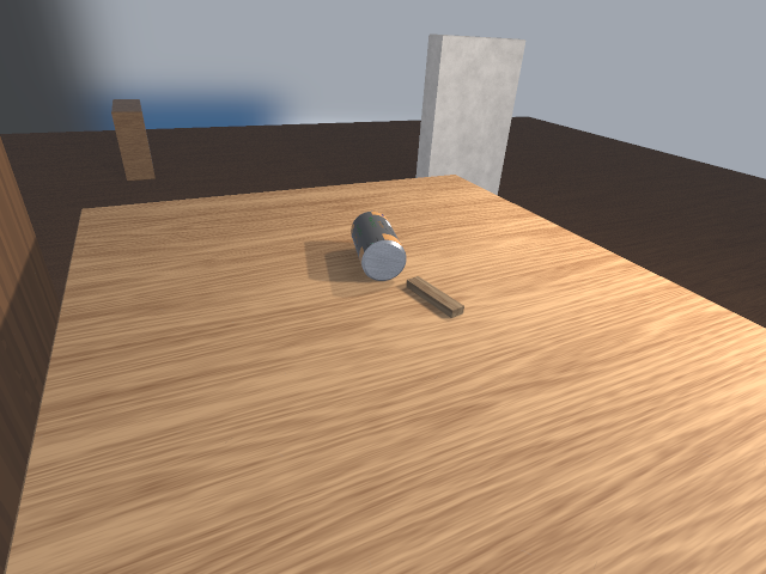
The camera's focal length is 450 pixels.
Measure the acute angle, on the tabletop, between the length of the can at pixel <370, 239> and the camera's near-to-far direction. 13°
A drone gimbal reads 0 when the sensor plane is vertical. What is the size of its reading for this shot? 30°
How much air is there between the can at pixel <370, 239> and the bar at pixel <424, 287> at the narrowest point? 1.8 cm
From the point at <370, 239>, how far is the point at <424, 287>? 10.3 cm
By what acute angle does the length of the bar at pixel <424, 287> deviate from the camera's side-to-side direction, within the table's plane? 54°
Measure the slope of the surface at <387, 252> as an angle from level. 90°
